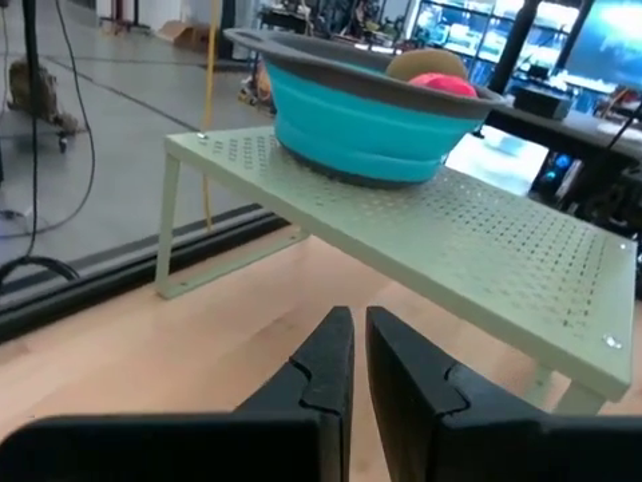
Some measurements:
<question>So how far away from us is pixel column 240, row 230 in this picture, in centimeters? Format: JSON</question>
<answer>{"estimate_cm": 50.5}</answer>
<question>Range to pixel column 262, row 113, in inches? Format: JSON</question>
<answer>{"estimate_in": 172.6}</answer>
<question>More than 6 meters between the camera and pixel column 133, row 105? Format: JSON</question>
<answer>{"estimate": false}</answer>
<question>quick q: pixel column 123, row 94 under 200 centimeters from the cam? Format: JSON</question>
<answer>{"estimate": false}</answer>
